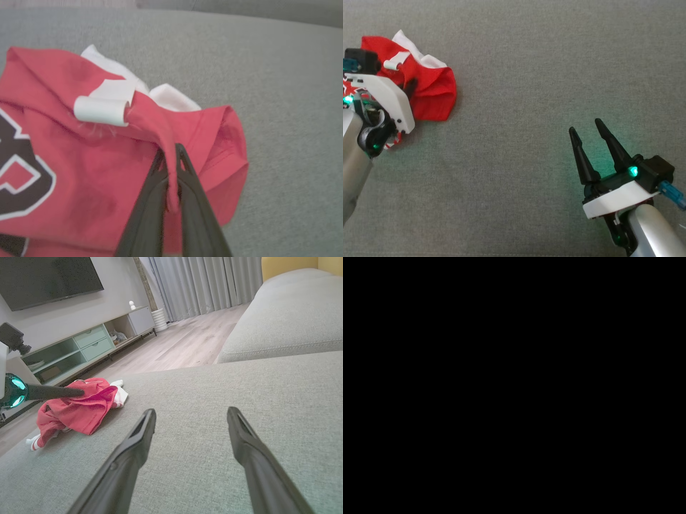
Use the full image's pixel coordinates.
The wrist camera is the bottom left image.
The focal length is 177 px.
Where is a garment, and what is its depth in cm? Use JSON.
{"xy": [77, 411], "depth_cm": 28.9}
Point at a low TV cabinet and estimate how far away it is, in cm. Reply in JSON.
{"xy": [77, 349], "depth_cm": 192.5}
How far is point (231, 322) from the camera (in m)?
2.245
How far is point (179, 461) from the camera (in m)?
0.180
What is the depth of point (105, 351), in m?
2.196
